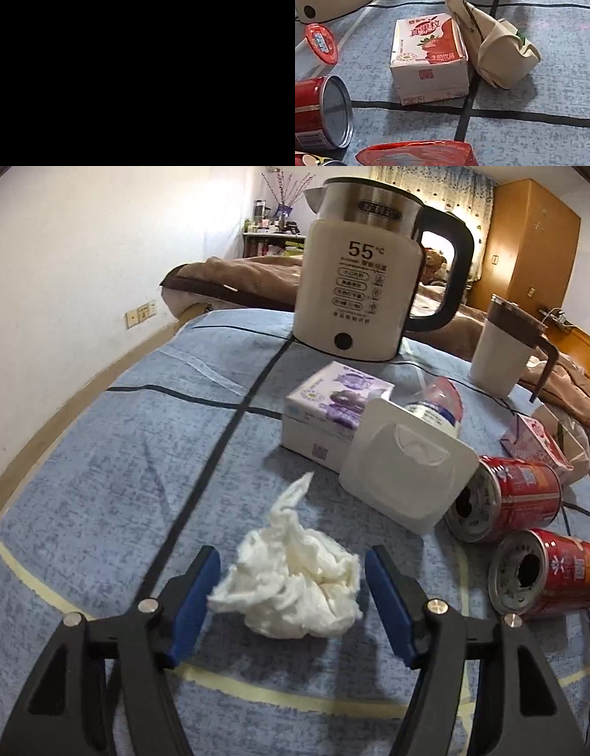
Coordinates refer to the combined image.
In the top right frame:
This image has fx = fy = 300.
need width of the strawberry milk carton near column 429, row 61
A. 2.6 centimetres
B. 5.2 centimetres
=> B. 5.2 centimetres
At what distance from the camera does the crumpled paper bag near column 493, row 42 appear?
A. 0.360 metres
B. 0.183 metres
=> B. 0.183 metres
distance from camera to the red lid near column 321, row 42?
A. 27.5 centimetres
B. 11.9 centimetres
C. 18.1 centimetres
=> A. 27.5 centimetres
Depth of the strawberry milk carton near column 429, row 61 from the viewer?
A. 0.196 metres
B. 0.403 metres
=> A. 0.196 metres
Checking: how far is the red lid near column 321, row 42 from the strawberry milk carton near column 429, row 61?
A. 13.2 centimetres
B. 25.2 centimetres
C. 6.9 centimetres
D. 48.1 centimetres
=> A. 13.2 centimetres
